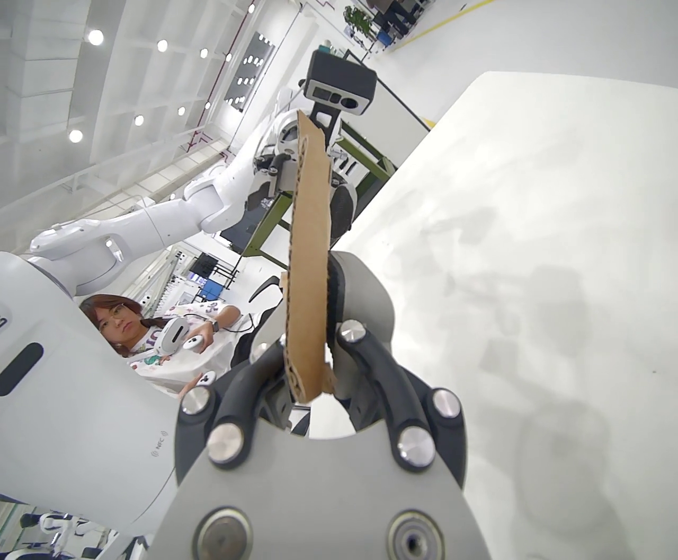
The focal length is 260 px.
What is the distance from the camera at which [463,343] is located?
26.6 centimetres

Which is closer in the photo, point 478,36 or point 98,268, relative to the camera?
point 98,268

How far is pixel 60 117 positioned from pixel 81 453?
18.954 feet

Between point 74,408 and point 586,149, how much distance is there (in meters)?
0.690

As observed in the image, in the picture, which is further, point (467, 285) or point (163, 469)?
point (163, 469)

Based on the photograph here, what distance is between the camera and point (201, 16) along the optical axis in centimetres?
456.6

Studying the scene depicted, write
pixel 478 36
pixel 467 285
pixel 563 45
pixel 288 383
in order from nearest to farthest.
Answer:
pixel 288 383 < pixel 467 285 < pixel 563 45 < pixel 478 36

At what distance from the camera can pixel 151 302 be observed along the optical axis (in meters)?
5.265

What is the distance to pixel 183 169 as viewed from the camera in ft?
20.105

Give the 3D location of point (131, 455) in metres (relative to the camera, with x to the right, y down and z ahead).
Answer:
(-0.304, 0.285, 0.358)

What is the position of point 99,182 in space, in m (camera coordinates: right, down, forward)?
(-4.767, -1.760, 4.956)

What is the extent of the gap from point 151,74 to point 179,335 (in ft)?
19.818

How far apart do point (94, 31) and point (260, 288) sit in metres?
5.232

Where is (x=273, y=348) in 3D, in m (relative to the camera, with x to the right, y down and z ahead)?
(-0.020, 0.027, 0.085)

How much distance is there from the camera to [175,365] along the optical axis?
89.4 cm

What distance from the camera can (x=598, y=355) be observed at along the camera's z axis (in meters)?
0.166

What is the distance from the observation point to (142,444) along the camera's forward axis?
375 millimetres

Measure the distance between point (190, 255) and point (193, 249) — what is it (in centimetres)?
15.9

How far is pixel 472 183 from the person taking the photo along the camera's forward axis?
367 millimetres

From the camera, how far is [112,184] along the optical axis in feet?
17.183

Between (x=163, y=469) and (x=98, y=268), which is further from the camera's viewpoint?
(x=98, y=268)

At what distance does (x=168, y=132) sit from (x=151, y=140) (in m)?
0.482

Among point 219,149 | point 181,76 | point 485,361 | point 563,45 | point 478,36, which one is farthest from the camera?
point 219,149
